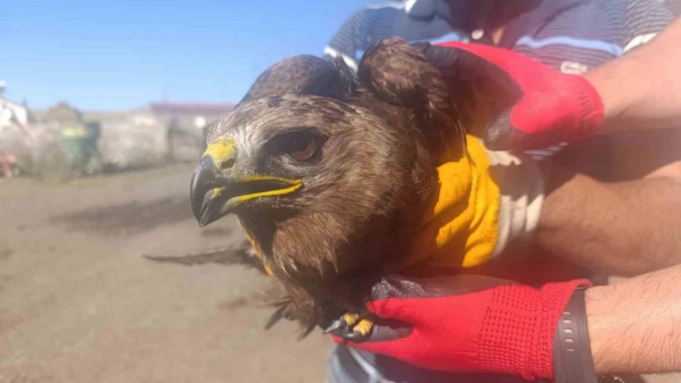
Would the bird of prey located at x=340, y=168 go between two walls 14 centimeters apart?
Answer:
no
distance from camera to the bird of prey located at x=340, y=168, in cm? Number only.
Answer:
67.3
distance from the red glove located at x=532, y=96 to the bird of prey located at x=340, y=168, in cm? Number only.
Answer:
18.3
